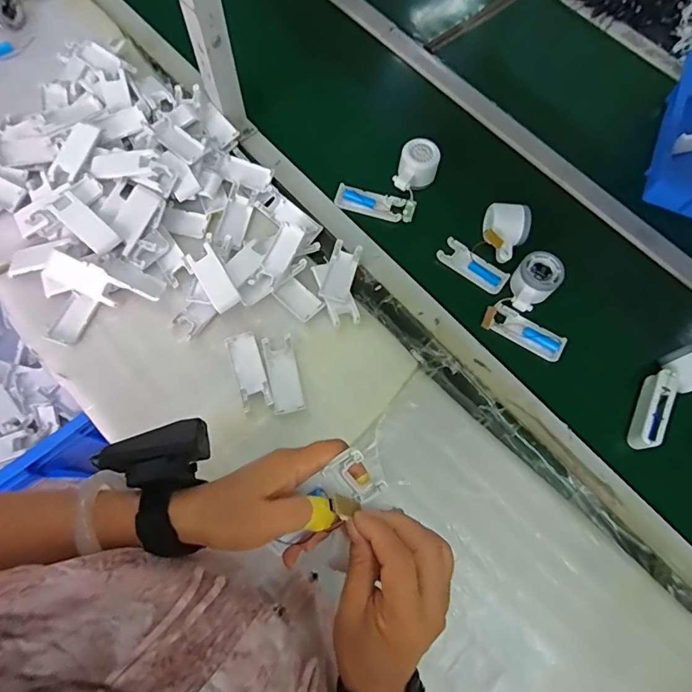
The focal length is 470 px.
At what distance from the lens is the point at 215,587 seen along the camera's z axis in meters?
0.307

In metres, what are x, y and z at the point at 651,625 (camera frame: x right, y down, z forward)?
(0.337, 0.309, 0.516)

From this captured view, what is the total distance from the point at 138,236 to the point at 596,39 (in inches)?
36.01

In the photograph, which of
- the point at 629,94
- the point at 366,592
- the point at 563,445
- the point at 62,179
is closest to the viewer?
the point at 366,592

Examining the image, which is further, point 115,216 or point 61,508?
point 115,216

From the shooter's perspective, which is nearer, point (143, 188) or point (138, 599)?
point (138, 599)

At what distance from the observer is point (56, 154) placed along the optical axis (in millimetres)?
688

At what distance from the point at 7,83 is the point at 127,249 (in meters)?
0.426

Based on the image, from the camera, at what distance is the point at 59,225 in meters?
0.627

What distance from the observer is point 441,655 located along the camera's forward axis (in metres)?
0.519

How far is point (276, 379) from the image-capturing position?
598 mm

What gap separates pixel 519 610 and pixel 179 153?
2.447ft

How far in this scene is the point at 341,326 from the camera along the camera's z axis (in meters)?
0.629

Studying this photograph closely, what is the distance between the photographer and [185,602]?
0.281m

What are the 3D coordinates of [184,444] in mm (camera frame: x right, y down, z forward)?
(-114, 69, 329)

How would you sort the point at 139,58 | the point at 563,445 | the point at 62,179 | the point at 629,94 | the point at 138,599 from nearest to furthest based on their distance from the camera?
the point at 138,599, the point at 563,445, the point at 62,179, the point at 139,58, the point at 629,94

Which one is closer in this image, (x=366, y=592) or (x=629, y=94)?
(x=366, y=592)

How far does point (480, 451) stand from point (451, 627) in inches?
8.00

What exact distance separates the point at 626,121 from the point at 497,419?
0.694 meters

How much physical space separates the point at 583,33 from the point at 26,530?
1.146m

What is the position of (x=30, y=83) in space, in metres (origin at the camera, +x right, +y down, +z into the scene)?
(-0.519, -0.431, 0.768)

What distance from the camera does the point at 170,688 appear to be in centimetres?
24.2

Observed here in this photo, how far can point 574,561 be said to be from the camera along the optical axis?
53.3cm
